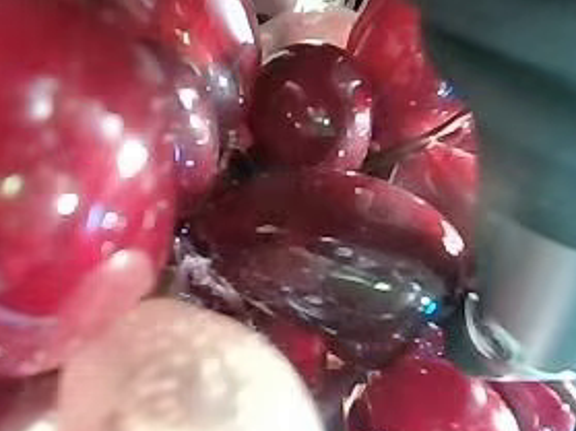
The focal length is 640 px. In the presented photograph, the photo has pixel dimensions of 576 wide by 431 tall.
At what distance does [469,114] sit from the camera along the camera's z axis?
73 mm

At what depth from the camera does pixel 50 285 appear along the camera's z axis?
0.265 feet

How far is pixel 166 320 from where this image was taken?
0.095 m

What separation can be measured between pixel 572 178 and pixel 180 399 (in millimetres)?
54

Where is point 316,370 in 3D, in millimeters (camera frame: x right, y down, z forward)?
(4, 24, 104)

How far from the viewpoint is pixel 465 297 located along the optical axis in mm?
90

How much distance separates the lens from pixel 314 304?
0.315 feet

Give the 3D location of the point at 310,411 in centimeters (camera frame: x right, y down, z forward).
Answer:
(0.3, 2.8, 9.3)

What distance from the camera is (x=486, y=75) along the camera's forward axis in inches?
2.69

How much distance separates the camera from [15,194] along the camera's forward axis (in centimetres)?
7.8

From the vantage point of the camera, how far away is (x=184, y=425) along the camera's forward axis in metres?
0.084

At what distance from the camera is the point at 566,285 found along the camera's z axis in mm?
76

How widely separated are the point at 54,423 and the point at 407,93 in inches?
2.98

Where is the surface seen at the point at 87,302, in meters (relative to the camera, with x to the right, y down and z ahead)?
(-0.027, 0.012, 0.085)
